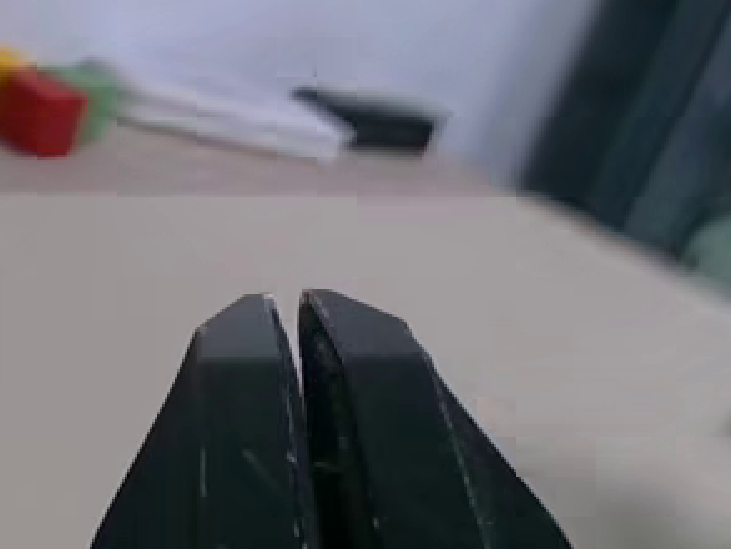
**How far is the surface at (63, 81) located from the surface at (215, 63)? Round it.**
Approximately 11 in.

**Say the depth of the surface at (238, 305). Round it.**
Approximately 4 in.

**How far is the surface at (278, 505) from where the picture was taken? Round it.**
Approximately 3 in.

